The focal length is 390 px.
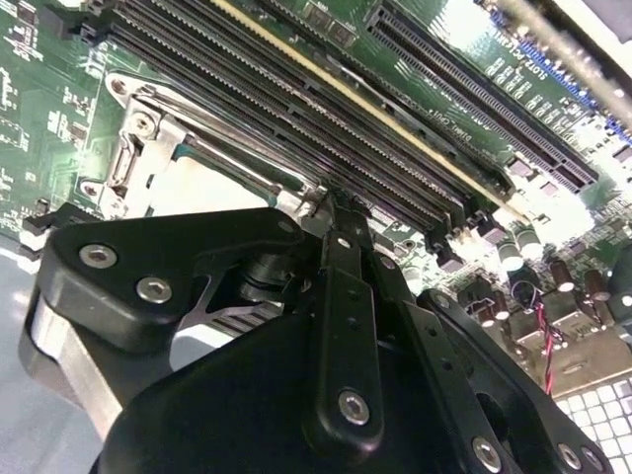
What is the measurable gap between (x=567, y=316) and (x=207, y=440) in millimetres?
161

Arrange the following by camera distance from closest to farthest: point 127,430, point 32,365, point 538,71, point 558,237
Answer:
point 127,430, point 32,365, point 538,71, point 558,237

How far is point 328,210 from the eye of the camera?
0.499 ft

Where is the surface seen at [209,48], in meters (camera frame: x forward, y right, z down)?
(0.121, -0.032, -0.058)

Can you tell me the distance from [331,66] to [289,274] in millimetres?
65

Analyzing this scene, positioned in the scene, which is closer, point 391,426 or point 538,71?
point 391,426

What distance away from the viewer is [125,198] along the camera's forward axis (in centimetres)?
16.3

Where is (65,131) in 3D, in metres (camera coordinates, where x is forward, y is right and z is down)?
(0.151, -0.097, -0.040)

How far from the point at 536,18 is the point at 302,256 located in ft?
0.271

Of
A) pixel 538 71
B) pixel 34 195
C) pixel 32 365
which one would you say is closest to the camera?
pixel 32 365

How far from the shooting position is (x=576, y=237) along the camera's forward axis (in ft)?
0.502

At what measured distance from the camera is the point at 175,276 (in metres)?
0.076

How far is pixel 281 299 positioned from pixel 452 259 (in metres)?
0.069

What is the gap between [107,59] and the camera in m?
0.130

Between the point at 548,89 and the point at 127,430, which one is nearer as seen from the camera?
the point at 127,430

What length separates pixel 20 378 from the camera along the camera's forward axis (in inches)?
6.71

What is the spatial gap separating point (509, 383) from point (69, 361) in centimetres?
9.4

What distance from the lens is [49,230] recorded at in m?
0.172

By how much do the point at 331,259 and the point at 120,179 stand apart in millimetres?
98

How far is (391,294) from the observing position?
0.106m

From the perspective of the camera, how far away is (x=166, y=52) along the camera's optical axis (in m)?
0.123

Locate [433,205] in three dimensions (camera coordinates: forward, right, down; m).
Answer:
(0.149, 0.045, -0.011)

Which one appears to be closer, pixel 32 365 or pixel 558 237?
pixel 32 365
